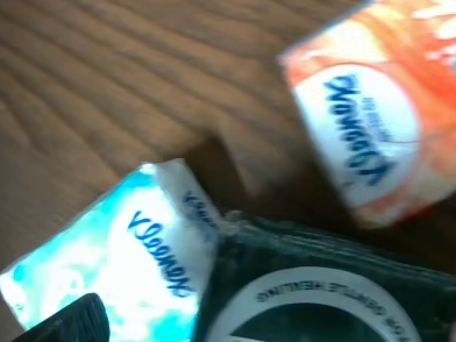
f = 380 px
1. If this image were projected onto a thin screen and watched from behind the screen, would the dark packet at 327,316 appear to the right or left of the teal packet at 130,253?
left
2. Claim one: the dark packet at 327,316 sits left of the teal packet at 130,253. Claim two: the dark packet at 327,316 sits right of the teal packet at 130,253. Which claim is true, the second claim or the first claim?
the second claim
